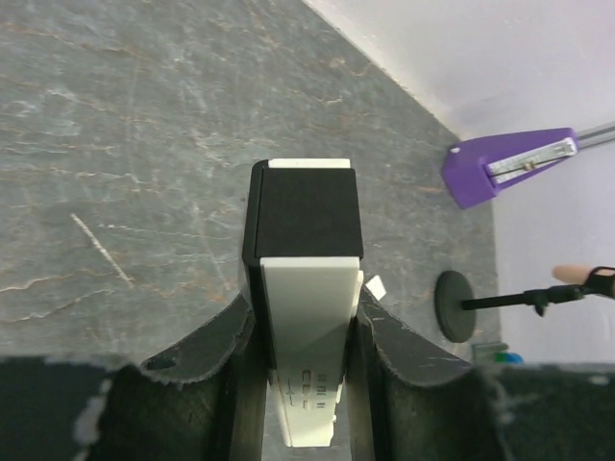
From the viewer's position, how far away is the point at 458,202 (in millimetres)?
752

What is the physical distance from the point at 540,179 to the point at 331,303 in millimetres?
913

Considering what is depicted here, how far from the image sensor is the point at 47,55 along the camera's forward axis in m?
0.313

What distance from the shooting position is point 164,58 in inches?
15.10

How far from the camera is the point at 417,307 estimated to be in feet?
1.970

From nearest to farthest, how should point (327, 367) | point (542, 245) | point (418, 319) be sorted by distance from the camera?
point (327, 367) < point (418, 319) < point (542, 245)

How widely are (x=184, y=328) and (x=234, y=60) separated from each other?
0.283 meters

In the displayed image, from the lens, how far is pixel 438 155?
29.07 inches

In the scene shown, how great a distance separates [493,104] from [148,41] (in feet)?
2.040

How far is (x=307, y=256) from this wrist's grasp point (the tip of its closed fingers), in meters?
0.071

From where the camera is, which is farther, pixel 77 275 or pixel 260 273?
pixel 77 275

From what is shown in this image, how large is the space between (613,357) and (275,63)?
712 millimetres

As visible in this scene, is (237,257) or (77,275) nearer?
(77,275)

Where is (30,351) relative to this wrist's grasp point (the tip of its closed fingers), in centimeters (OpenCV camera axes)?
(-18.2, 6.0, 12.3)

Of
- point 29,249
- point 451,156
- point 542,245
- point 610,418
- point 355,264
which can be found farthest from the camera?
point 542,245

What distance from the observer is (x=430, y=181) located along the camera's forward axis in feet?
2.285

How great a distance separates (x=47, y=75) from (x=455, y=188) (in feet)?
2.064

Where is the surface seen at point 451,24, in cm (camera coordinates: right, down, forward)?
(21.0, -30.2, 59.8)

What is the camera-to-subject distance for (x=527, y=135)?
2.233ft

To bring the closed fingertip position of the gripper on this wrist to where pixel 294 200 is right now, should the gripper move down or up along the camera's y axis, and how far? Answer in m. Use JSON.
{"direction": "up", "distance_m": 0.026}

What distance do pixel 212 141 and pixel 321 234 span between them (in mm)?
347

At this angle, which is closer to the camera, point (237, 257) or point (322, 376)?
point (322, 376)

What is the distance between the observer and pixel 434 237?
0.672 m

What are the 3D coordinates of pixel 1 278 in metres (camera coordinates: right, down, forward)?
(-0.199, 0.031, 0.269)

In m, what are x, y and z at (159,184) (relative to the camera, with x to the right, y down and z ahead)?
(-0.127, -0.039, 0.357)

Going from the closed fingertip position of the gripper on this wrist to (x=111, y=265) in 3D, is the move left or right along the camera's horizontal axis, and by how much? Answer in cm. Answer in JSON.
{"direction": "left", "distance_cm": 15.0}

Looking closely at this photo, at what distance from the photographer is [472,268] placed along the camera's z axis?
2.460 feet
